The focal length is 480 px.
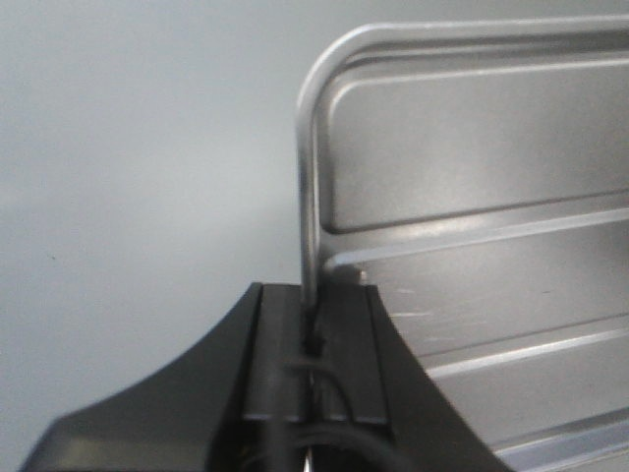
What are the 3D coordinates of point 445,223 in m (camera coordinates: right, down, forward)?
(0.038, 0.003, 0.129)

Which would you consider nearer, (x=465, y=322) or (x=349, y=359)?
(x=349, y=359)

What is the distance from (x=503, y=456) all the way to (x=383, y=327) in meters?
0.11

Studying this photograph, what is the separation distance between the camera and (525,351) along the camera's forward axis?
0.15 meters

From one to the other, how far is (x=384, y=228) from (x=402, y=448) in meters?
0.07

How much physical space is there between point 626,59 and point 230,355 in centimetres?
11.6

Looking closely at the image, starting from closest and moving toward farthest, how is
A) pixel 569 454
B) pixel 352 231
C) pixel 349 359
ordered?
pixel 349 359
pixel 352 231
pixel 569 454

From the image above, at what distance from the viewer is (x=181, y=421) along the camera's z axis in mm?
66

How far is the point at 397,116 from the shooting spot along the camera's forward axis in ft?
0.39

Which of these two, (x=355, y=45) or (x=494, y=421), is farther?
(x=494, y=421)

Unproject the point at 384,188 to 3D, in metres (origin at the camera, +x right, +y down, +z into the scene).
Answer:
(0.021, -0.006, 0.120)

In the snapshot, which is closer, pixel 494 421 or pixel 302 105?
pixel 302 105

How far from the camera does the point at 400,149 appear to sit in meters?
0.12

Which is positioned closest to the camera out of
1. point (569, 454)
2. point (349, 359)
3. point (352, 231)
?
point (349, 359)

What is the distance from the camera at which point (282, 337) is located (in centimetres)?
10.0

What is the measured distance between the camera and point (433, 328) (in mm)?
144

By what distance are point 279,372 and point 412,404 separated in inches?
0.98

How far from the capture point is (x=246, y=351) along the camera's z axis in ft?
0.29

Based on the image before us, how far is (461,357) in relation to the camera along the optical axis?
0.15 m

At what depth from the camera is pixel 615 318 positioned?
158mm

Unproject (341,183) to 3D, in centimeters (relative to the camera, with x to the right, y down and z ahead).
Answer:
(1.0, -0.7, 11.9)

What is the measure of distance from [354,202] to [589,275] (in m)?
0.08

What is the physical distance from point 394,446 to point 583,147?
99 millimetres
